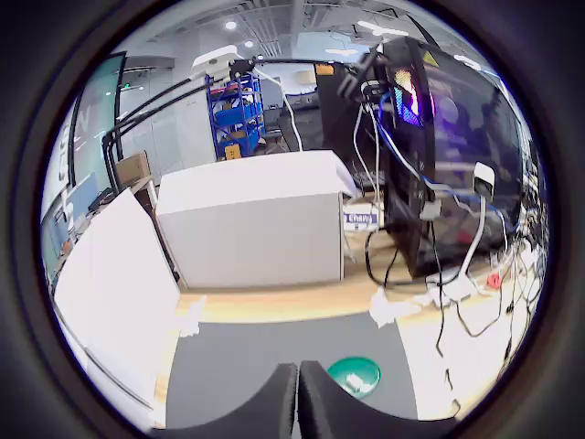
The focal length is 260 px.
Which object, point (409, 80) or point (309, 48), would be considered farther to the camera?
point (309, 48)

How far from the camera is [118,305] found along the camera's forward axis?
0.268 m

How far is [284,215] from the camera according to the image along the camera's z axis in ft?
1.376

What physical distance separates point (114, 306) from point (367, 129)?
581 mm

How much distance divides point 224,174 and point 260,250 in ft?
0.489

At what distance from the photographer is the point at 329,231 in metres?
0.436

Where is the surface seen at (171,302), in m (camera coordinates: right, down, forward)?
(-0.257, 0.157, 0.455)

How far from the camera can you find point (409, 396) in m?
0.231

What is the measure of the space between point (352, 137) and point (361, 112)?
0.072 m

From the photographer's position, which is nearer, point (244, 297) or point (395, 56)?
point (395, 56)

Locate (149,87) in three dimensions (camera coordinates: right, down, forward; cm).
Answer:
(-238.1, -228.5, 269.1)

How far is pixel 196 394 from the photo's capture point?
0.276 meters

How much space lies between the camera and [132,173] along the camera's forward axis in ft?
5.302

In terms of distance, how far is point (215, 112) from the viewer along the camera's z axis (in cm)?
401.1

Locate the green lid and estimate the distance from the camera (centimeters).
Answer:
[359,369], 30.6 centimeters

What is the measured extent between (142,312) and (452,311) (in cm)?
55.6

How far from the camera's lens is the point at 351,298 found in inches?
17.66

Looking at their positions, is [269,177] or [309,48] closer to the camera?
[269,177]
